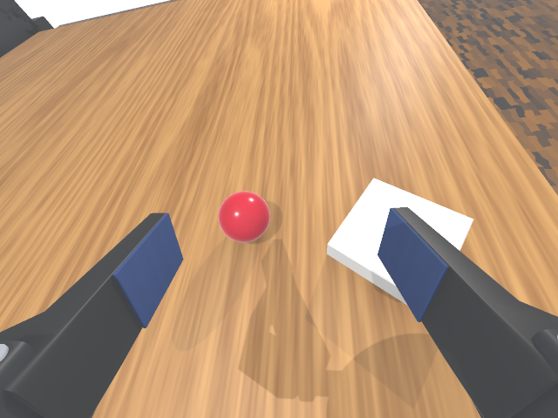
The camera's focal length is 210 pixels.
The Euclidean distance from the box at (370, 225) to the ball at (244, 216) measures 3.4 inches.
From the viewpoint, pixel (198, 259) is farther than the ball at (244, 216) by approximately 1.2 inches.
The z-distance from the camera to the box at (370, 225) is 5.7 inches.
Along the viewing axis, pixel (199, 158) lies beyond pixel (282, 322) by 3.9 inches.
A straight line from pixel (57, 148) to pixel (184, 293) would be 12.5 inches long.
Of pixel (57, 148) and pixel (261, 315), the one farther from the camera is pixel (57, 148).
From the lens, pixel (417, 192) is about 6.9 inches away.
